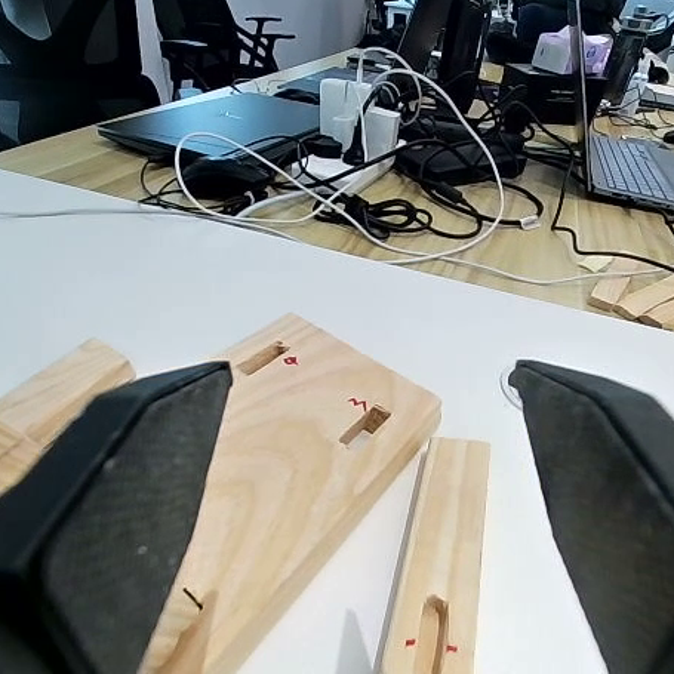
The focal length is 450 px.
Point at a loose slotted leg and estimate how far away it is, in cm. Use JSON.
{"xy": [437, 557], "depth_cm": 21.2}
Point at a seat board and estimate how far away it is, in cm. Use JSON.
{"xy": [299, 439], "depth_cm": 24.8}
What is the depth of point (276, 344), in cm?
30.5
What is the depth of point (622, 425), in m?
0.067
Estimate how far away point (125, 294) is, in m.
0.378
